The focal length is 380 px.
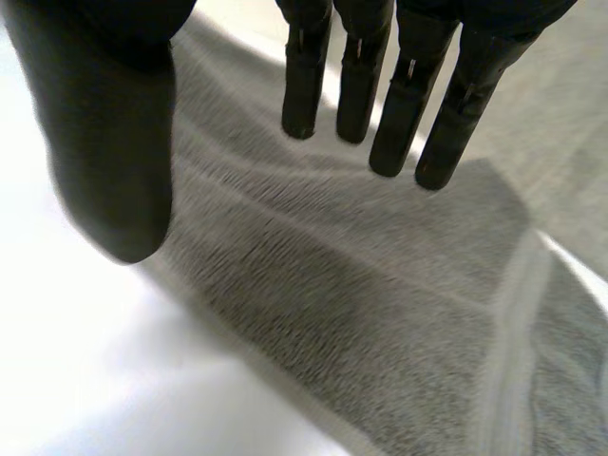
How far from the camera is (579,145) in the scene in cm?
52.9

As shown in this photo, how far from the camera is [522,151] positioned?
0.582m

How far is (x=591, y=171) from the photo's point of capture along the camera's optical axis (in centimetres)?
52.1

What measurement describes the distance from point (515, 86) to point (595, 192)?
0.198m

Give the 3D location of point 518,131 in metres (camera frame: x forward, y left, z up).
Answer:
(0.585, -0.343, 0.147)

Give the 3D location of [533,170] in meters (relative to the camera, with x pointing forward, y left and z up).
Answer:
(0.574, -0.360, 0.084)

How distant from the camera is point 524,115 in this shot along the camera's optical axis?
577 mm

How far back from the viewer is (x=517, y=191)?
23.28 inches

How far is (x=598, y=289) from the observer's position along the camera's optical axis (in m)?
0.481

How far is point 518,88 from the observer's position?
0.581 metres

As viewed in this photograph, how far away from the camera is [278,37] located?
792 mm

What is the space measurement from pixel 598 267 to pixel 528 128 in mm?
225

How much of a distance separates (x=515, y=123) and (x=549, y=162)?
0.082 meters

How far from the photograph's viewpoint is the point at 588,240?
528 mm

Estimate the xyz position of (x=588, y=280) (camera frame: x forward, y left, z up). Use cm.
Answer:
(48.7, -37.8, -7.3)
